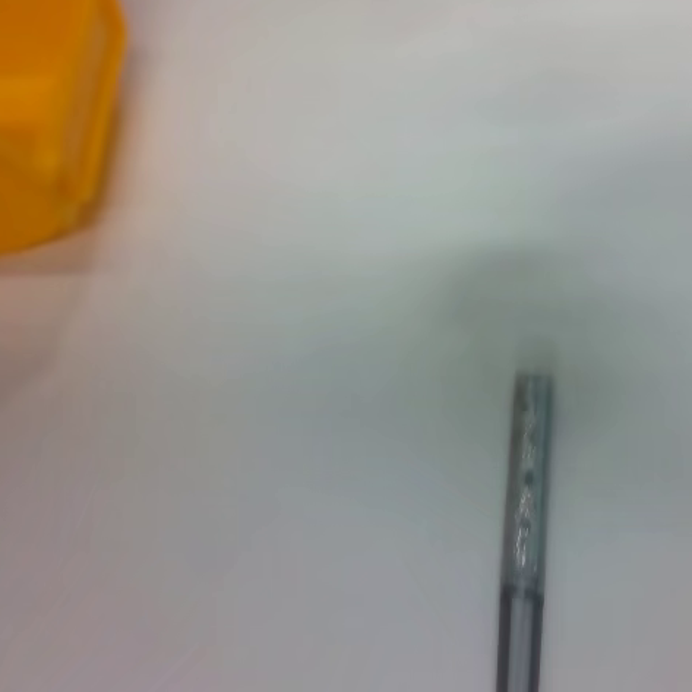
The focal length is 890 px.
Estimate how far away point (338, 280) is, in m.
0.38
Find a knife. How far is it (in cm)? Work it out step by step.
Location: (527, 518)
Edges: (504, 530), (546, 532)
Size in the image = √((546 - 504)² + (532 - 530)²) = 42 px
Actual size ≈ 1.4 cm
Distance = focal length · actual size / size in the image = 890 · 1.4 / 42 = 29.7 cm
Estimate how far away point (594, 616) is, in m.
0.29
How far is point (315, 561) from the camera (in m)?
0.31
